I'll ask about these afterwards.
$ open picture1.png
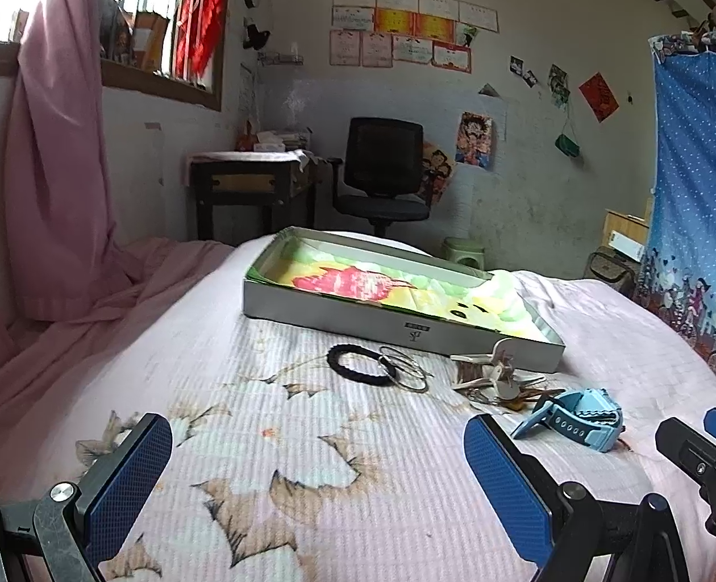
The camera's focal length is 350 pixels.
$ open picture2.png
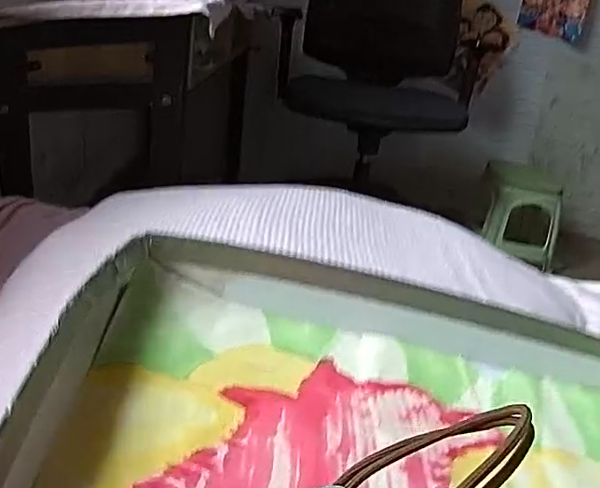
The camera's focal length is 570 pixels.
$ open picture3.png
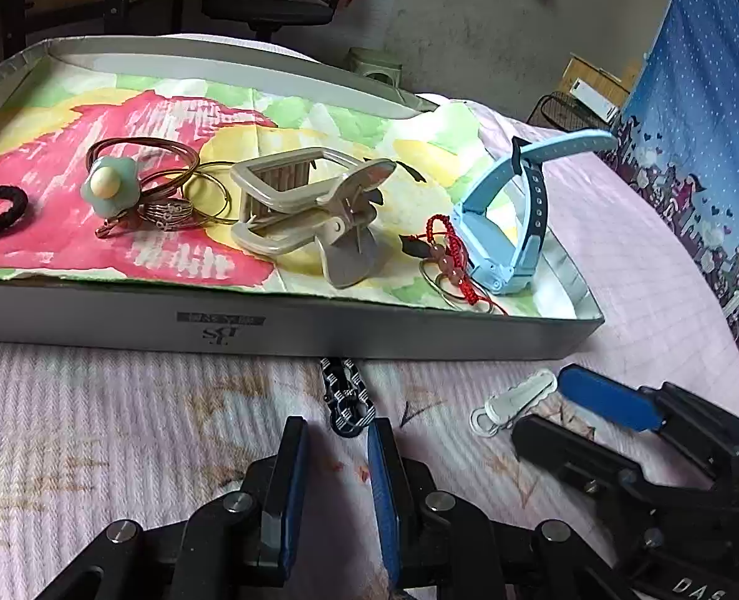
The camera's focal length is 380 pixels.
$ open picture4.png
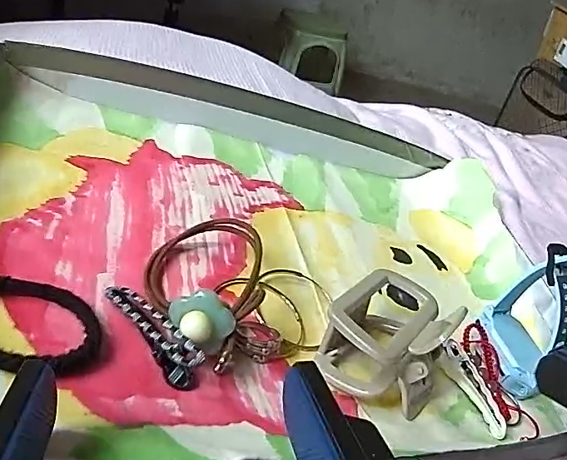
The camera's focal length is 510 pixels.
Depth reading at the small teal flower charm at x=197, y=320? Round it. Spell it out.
eighteen centimetres
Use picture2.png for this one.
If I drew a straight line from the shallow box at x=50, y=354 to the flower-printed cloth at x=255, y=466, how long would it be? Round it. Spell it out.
nine centimetres
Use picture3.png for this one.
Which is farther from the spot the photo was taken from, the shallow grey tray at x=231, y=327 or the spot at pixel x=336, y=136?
the spot at pixel x=336, y=136
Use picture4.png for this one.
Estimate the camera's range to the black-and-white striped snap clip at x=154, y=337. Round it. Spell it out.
eighteen centimetres
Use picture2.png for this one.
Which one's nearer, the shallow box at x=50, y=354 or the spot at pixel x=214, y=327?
the shallow box at x=50, y=354
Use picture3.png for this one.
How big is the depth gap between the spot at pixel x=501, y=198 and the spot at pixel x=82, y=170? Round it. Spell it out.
twelve centimetres
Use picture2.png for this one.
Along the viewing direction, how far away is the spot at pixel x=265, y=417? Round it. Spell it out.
twenty-three centimetres
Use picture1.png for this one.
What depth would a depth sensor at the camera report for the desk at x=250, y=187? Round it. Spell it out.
one hundred sixteen centimetres
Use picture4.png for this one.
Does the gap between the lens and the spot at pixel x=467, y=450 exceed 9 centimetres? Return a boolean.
true
